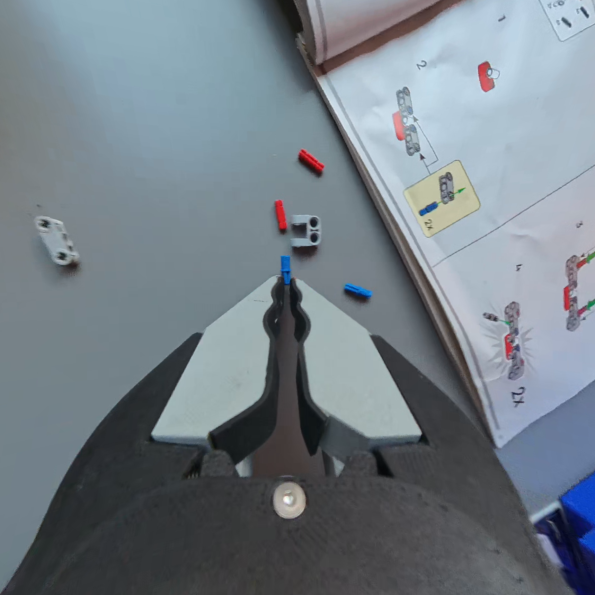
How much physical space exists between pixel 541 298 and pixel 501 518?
0.18 m

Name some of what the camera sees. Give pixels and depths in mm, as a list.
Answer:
- blue pin [285, 266]: 149 mm
- grey tabletop [135, 120]: 139 mm

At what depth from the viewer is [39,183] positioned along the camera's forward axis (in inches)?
5.19

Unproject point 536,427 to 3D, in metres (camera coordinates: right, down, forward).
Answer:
(0.165, 0.091, 0.196)

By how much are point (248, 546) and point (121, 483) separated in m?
0.03

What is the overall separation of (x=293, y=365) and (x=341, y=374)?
85 mm

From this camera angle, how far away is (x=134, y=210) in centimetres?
14.1

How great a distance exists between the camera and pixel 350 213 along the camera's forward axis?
0.16m

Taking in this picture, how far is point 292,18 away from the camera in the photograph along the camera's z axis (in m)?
0.15

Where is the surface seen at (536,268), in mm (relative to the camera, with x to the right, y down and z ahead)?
(146, -17, 179)

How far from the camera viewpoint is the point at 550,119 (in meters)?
0.17

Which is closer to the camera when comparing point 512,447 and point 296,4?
point 296,4

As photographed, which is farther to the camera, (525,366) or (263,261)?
(525,366)

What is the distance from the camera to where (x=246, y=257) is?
0.503ft

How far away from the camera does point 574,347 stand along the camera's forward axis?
0.19 m

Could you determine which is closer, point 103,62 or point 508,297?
point 103,62

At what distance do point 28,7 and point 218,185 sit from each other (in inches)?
4.32

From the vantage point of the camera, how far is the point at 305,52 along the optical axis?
0.485ft
